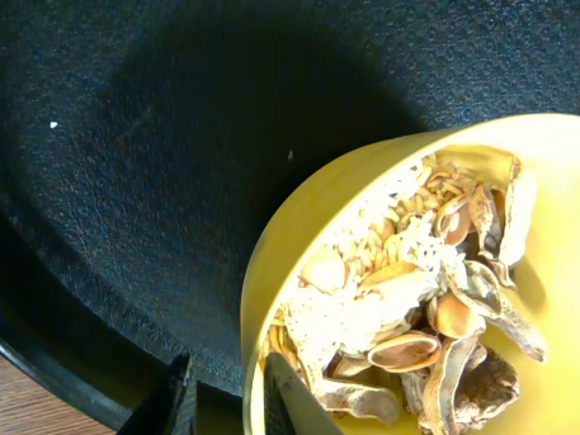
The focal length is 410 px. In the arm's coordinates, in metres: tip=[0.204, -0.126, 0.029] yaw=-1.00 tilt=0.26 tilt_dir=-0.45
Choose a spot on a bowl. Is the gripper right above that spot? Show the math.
Bowl: at (578, 270)
Going straight down, the gripper lands at: (201, 293)
Offset right in the image ≈ 0.104 m
Offset up in the image ≈ 0.015 m
Image right, in the arm's axes = (cos(yaw), sin(yaw)) = (cos(-1.00), sin(-1.00)) = (0.540, -0.841)
Image up, in the arm's axes = (-sin(yaw), cos(yaw)) = (0.841, 0.540)
Move = offset right × image right + offset up × image up = 0.104 × (0.540, -0.841) + 0.015 × (0.841, 0.540) = (0.069, -0.079) m
Target = tip + move = (0.204, -0.126) + (0.069, -0.079) = (0.273, -0.205) m
Length of the move = √(0.069² + (-0.079)²) = 0.105 m
Lined up (within 0.02 m)? 0.105 ≥ 0.02, so no
